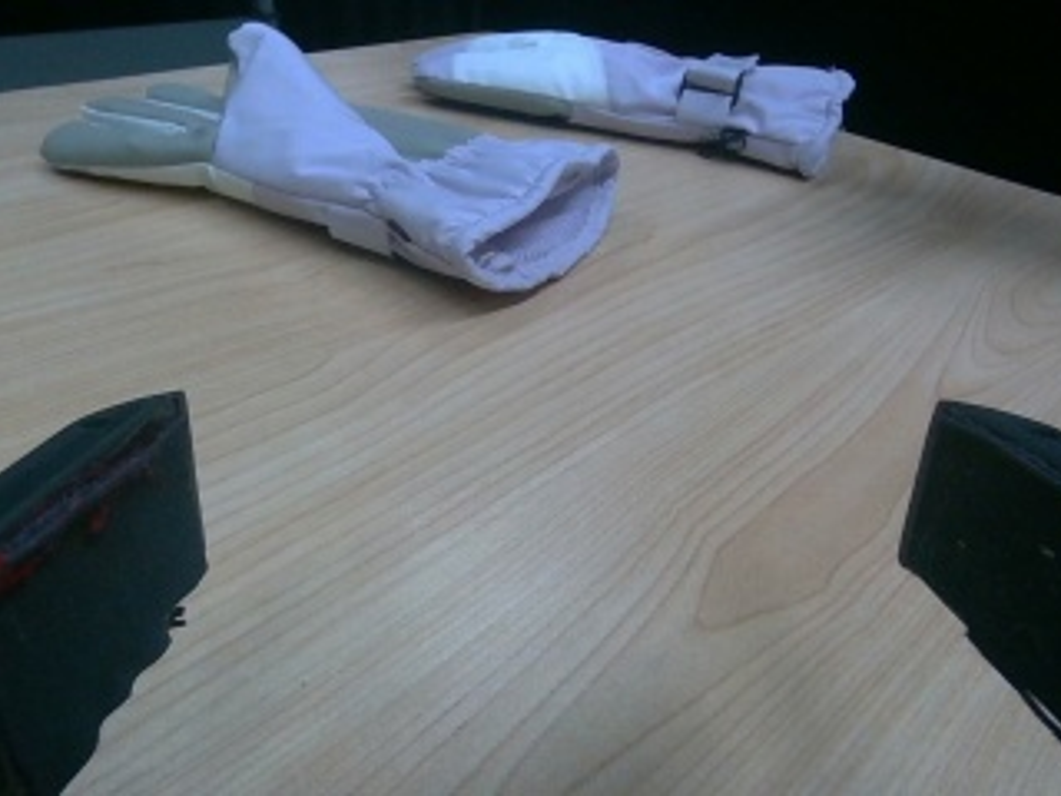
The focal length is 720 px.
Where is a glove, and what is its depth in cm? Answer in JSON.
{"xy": [744, 107], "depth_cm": 37.0}
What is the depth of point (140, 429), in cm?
7.8
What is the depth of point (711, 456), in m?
0.20
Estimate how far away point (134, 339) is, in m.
0.22
